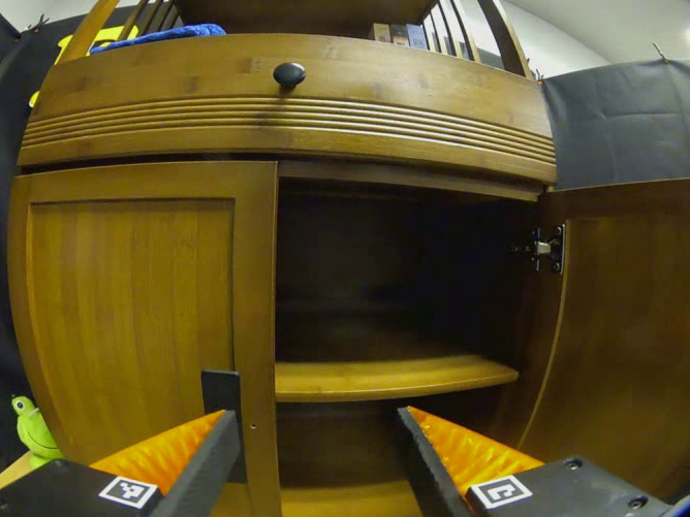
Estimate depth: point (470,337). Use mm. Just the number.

404

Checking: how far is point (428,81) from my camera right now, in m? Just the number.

0.27

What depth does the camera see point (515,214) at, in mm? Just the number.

319

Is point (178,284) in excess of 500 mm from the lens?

no

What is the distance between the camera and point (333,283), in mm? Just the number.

597

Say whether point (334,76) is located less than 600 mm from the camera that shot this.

yes

